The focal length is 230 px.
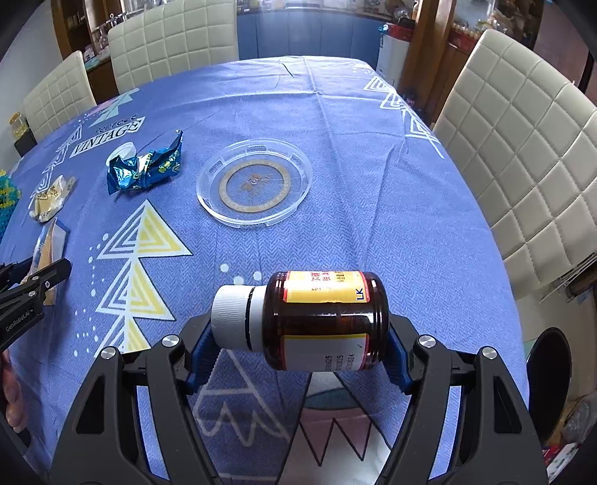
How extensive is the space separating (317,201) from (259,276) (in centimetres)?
7.0

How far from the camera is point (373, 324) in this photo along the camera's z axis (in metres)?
0.076

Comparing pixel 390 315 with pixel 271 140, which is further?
pixel 271 140

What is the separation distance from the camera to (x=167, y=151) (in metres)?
0.165

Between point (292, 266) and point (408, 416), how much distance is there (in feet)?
0.360

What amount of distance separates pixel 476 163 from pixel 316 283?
0.424m

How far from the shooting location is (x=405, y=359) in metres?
0.068

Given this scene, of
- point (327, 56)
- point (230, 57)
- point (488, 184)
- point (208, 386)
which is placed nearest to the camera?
point (208, 386)

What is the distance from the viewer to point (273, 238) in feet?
0.506

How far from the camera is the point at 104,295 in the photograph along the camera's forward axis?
12.9 cm

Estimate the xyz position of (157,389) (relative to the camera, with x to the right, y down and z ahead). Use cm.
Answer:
(-4.2, 4.3, 4.9)

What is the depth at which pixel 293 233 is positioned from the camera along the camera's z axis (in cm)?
15.6

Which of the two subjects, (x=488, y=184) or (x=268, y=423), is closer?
(x=268, y=423)

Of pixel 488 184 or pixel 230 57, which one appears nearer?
pixel 488 184

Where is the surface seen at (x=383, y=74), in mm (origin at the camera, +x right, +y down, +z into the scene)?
(712, -1408, 1484)

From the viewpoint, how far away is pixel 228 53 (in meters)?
0.426

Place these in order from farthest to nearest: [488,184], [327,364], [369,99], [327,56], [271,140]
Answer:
1. [327,56]
2. [488,184]
3. [369,99]
4. [271,140]
5. [327,364]

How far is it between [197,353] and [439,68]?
71.12 inches

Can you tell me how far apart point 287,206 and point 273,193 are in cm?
1.6

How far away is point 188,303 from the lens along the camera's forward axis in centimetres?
13.1

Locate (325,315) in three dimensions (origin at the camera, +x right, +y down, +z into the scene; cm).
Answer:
(0.9, 2.5, 7.8)

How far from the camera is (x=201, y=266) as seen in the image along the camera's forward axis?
144 mm

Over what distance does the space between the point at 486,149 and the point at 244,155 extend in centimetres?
39.8
